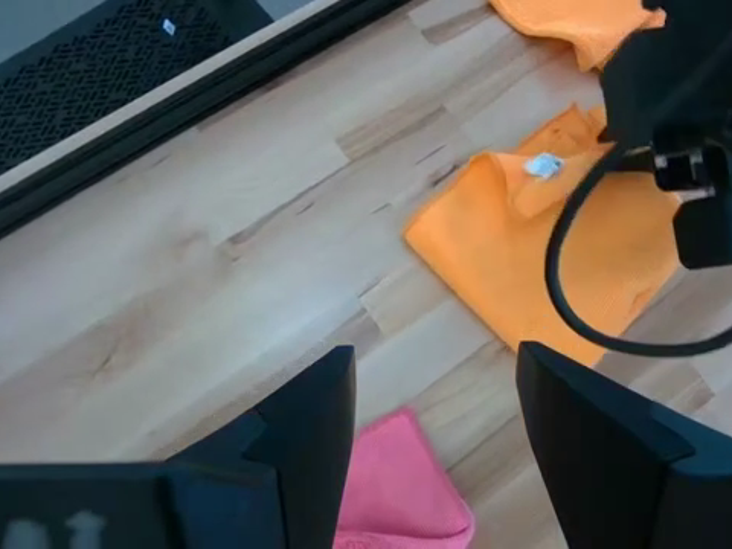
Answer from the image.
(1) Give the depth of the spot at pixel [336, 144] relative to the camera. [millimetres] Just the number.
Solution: 395
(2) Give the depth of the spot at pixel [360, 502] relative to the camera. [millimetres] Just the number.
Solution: 329
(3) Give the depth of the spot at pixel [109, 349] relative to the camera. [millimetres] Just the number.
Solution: 360
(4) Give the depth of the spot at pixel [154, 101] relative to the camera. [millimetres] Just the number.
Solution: 392
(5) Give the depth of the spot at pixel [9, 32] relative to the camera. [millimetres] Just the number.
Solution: 733
